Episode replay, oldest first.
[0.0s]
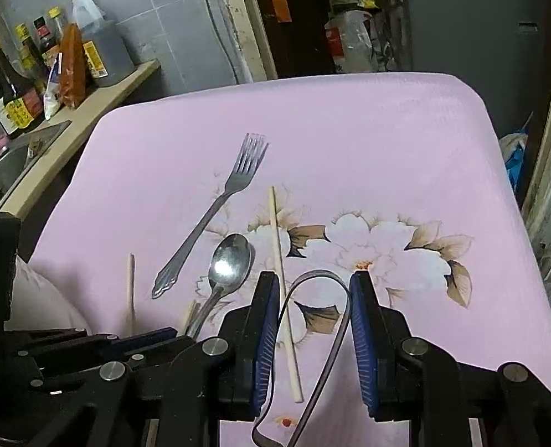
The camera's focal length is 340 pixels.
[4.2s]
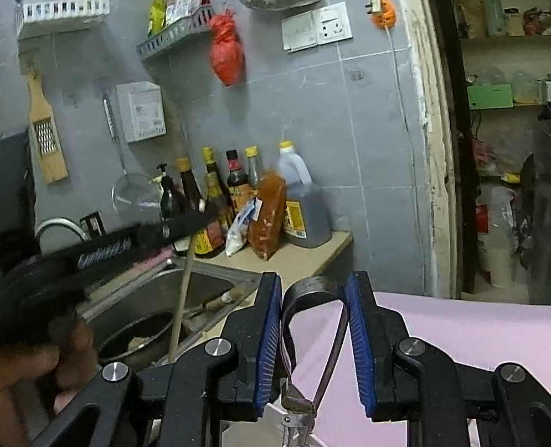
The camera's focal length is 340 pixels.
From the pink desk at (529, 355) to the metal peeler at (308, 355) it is 12.5 in.
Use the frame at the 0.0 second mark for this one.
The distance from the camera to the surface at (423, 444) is 1.9 in.
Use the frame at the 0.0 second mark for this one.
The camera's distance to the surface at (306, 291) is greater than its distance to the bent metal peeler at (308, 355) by 1.3 in.
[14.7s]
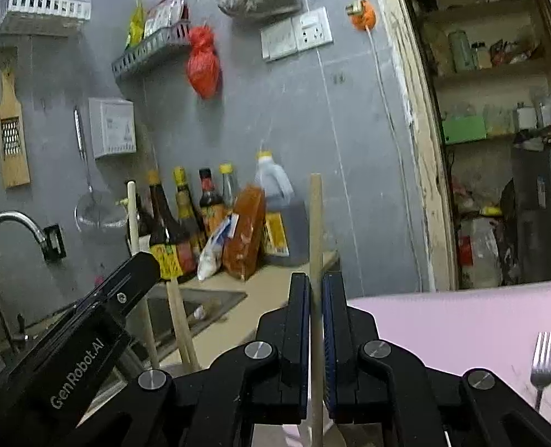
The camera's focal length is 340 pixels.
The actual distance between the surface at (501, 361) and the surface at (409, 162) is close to 18.6 in.
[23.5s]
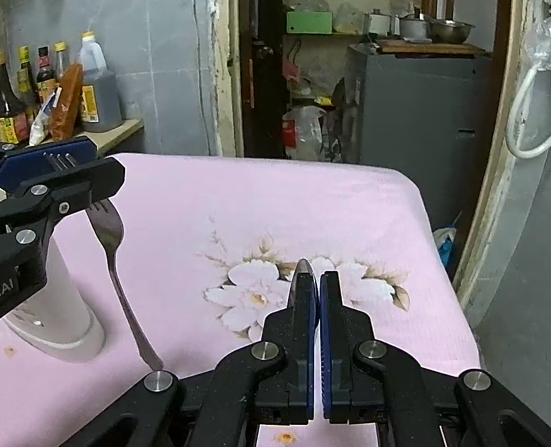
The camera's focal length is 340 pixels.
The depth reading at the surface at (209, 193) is 18.1 in.
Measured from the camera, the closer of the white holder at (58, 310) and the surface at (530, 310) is the white holder at (58, 310).
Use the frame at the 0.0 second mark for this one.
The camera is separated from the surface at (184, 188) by 13.1 in.
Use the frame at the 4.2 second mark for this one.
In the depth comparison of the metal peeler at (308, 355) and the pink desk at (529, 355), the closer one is the pink desk.
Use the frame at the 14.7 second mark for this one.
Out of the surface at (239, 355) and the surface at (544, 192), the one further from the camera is the surface at (544, 192).
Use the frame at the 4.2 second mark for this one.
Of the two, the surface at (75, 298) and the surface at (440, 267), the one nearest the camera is the surface at (75, 298).
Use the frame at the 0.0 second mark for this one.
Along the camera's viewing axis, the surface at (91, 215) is 13.3 in out.
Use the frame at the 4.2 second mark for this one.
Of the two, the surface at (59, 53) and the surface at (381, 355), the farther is the surface at (59, 53).
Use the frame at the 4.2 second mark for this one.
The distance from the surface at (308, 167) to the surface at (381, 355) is 31.0 in.
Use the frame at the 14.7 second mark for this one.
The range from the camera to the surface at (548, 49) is 48.3 in.
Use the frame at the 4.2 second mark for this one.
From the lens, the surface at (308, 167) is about 33.3 in away.
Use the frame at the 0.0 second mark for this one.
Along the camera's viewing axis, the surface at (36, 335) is 6.8 in out.
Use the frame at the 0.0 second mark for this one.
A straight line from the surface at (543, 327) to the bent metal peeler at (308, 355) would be 5.7 in long.
